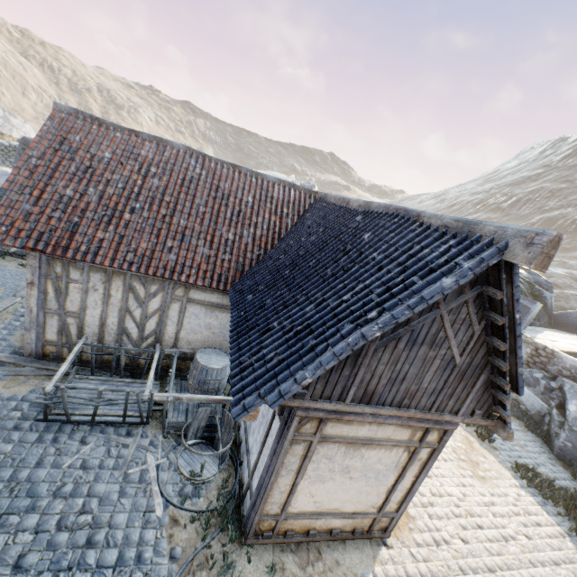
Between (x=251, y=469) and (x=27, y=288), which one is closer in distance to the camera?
(x=251, y=469)

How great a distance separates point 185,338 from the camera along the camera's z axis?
7.86 m

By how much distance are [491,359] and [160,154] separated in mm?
9321

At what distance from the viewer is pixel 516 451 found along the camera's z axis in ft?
32.6

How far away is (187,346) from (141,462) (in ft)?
9.50

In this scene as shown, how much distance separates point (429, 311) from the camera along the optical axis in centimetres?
401

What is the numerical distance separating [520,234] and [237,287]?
5581mm

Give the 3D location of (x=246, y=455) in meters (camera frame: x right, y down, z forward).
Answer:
(-0.85, 3.41, 5.88)

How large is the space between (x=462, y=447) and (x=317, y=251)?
324 inches

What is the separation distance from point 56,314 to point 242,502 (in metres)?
6.01

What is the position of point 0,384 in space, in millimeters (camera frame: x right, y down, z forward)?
(-6349, 2116, 6359)

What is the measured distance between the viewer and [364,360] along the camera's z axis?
4039 millimetres

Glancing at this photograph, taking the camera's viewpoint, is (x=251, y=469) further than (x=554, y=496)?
No

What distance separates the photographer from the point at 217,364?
7.35 metres

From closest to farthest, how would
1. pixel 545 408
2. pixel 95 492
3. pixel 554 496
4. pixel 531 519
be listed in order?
1. pixel 95 492
2. pixel 531 519
3. pixel 554 496
4. pixel 545 408

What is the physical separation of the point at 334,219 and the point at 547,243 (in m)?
4.73

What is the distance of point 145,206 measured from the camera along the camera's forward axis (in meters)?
7.49

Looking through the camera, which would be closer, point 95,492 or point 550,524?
point 95,492

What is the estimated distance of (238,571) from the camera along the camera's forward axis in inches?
177

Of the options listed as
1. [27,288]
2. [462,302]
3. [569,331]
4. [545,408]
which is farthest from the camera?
[569,331]

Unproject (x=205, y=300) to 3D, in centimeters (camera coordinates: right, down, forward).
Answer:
(-219, 32, 758)

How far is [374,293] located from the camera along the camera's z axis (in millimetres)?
4004

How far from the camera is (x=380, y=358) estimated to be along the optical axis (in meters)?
4.14
